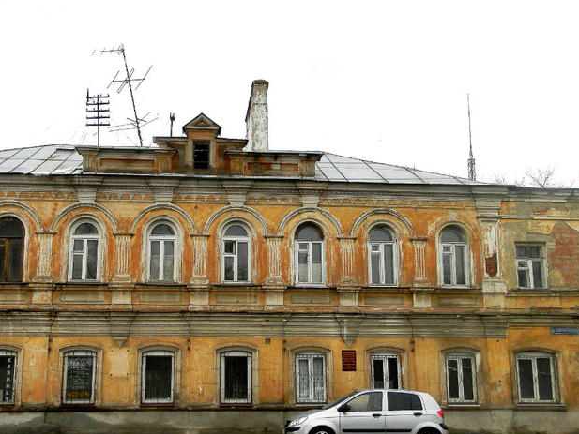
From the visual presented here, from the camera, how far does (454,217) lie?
20084 mm

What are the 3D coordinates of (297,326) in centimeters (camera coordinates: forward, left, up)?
(1864, -22, -302)

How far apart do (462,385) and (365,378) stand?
2.75 meters

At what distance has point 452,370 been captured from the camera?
63.1 ft

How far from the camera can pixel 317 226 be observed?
1956cm

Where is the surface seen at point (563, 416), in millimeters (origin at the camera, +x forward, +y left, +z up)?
(19071, -7480, -5476)

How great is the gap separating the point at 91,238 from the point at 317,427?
8100 millimetres

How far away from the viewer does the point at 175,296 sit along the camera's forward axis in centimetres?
1843

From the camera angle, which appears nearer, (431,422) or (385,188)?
(431,422)

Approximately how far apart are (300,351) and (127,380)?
476cm

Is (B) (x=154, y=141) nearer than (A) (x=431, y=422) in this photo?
No

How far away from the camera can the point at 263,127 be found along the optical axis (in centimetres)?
2149

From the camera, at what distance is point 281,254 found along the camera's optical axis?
19110 mm

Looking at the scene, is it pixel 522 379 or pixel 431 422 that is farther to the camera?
pixel 522 379

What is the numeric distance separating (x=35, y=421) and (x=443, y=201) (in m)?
12.9

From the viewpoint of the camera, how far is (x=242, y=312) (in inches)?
725

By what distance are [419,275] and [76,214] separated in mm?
9851

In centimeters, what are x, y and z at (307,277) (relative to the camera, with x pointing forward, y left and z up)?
(1930, -50, -174)

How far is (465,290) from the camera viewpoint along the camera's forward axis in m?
19.6

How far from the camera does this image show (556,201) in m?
20.5

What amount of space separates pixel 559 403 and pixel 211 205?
1109 centimetres
